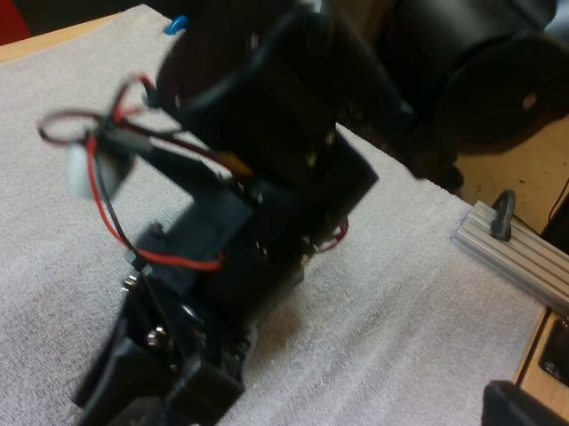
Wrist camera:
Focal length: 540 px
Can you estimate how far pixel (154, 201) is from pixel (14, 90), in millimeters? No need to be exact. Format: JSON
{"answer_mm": 176}
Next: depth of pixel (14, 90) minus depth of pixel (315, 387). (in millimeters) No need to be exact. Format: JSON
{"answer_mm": 101}
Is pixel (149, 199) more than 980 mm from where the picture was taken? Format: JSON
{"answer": false}
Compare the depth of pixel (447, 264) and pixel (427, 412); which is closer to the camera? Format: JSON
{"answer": "pixel (427, 412)"}
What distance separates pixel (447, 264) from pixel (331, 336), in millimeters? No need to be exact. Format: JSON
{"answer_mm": 162}
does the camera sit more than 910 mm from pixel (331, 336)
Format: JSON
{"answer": false}
